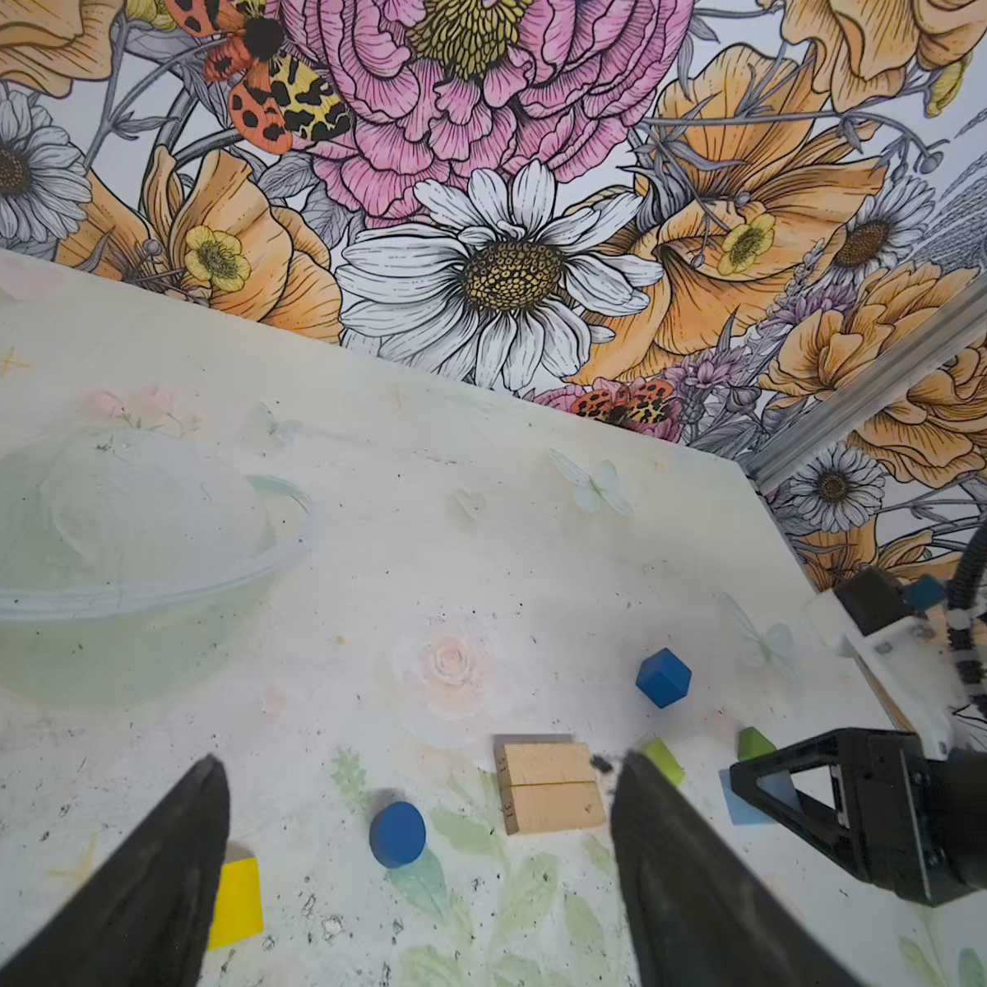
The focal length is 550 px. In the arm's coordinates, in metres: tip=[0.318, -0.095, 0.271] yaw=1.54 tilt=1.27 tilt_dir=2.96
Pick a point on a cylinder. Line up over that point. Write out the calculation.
Cylinder: pixel (397, 832)
Where the gripper would land: (190, 961)
Error right in the image: about 0.098 m
Error up in the image: about 0.055 m
Image right, in the arm's axes = (cos(yaw), sin(yaw)) = (cos(1.54), sin(1.54)) = (0.031, 1.000)
Image up, in the arm's axes = (-sin(yaw), cos(yaw)) = (-1.000, 0.031)
Move = error right * image right + error up * image up = 0.098 * (0.031, 1.000) + 0.055 * (-1.000, 0.031) = (-0.052, 0.100) m
Goal = tip + move = (0.318, -0.095) + (-0.052, 0.100) = (0.266, 0.005) m
Distance to move = sqrt((-0.052)^2 + 0.100^2) = 0.113 m
Lined up before the move (within 0.02 m)? 0.113 >= 0.02, so no
